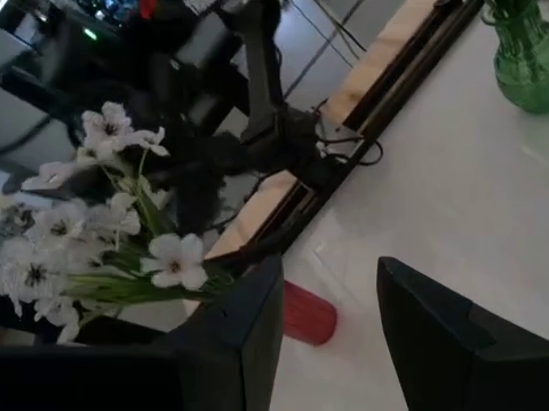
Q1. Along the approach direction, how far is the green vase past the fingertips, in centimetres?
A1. 28.7 cm.

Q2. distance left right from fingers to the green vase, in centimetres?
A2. Right: 21.9 cm.

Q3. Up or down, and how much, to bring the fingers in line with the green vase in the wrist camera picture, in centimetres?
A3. Up: 6.2 cm.

